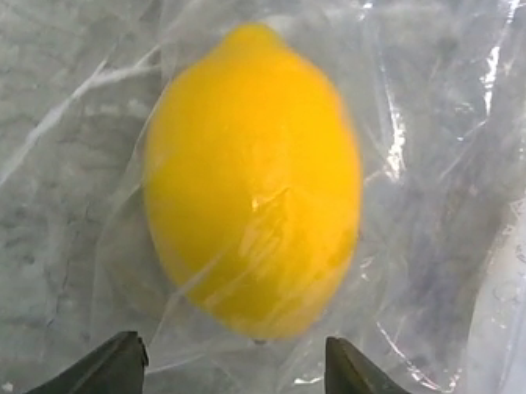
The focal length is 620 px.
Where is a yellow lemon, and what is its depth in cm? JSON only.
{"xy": [251, 143], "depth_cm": 15.2}
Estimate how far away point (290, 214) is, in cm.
15.6
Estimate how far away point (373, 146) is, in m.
0.244
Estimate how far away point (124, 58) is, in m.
0.191
